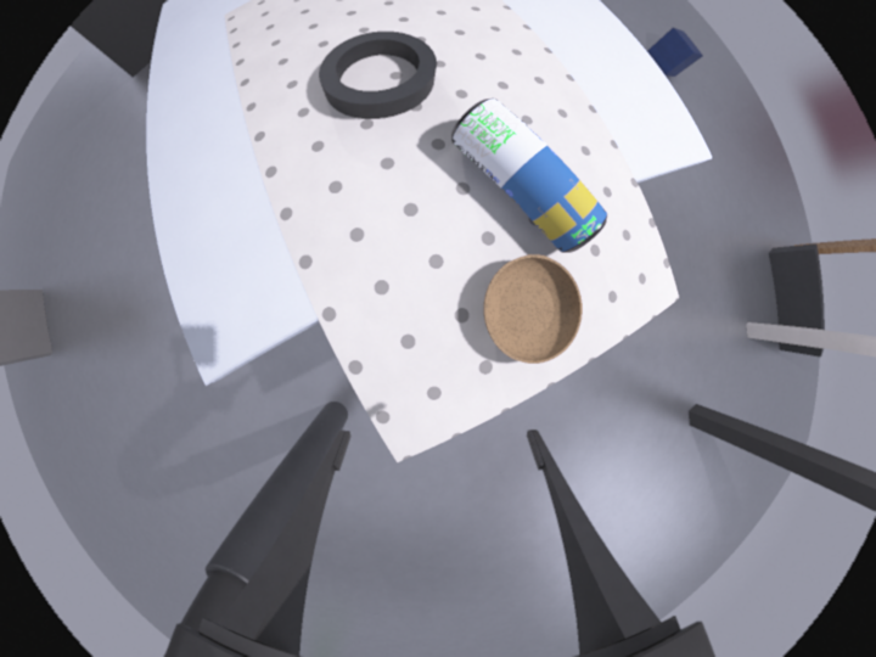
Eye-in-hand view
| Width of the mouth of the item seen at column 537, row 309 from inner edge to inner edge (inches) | 3.1 inches |
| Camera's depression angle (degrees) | 83° |
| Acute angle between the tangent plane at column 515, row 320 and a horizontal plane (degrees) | 0° |
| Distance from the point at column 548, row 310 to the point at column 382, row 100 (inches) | 8.9 inches |
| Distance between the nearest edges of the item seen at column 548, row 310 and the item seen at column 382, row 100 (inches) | 6.4 inches |
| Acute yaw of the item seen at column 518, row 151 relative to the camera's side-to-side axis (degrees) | 45° |
